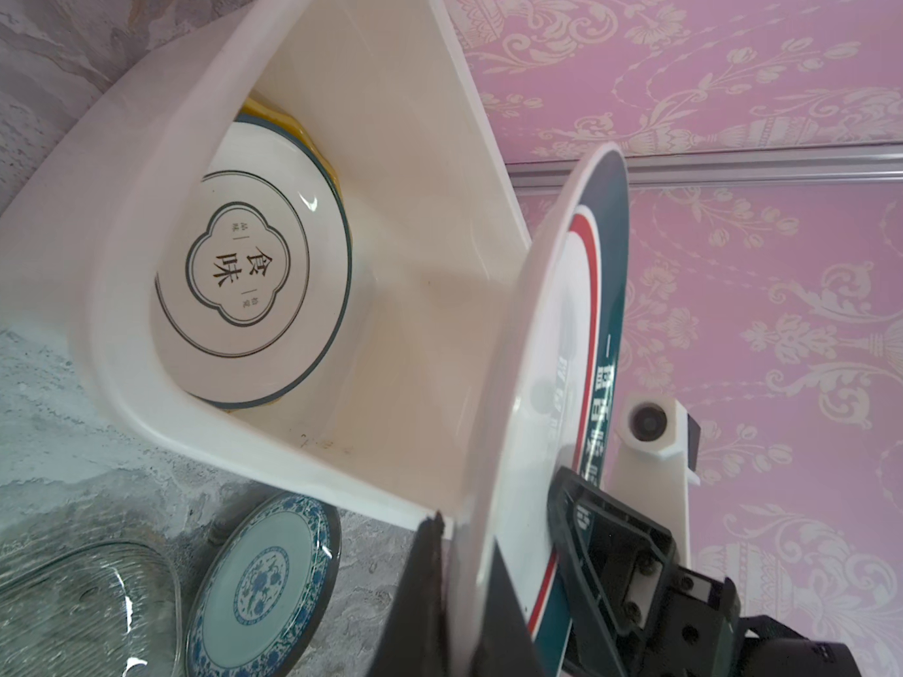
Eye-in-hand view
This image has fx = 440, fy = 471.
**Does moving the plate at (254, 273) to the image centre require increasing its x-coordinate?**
yes

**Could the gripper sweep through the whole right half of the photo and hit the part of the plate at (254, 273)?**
no

